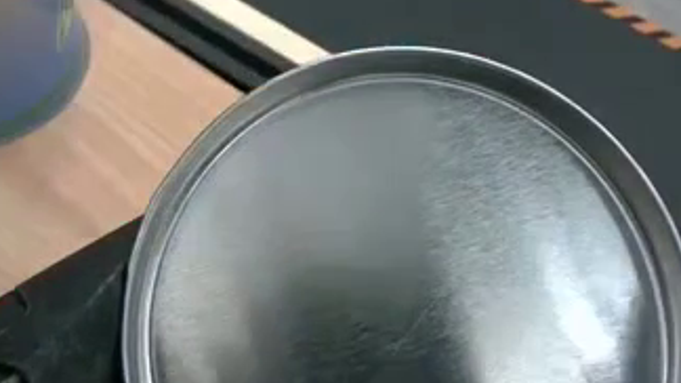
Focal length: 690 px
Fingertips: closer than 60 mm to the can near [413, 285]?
yep
